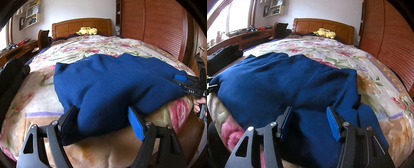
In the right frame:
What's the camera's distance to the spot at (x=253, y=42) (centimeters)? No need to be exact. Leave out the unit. 114
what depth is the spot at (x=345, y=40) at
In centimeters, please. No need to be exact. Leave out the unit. 148
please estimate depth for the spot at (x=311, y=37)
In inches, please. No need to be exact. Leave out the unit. 54
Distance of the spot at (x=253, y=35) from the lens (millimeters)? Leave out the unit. 1058
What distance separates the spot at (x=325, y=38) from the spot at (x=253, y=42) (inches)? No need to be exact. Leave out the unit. 57
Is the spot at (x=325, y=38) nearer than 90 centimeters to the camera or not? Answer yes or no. no
